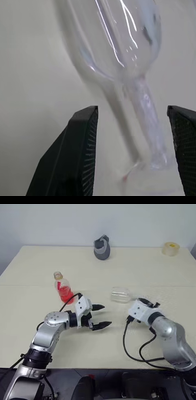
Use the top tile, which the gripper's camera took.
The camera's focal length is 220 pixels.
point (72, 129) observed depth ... 7.5 cm
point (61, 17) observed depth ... 19.1 cm
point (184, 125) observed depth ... 8.0 cm
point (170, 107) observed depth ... 9.9 cm
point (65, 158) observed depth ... 6.5 cm
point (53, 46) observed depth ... 18.1 cm
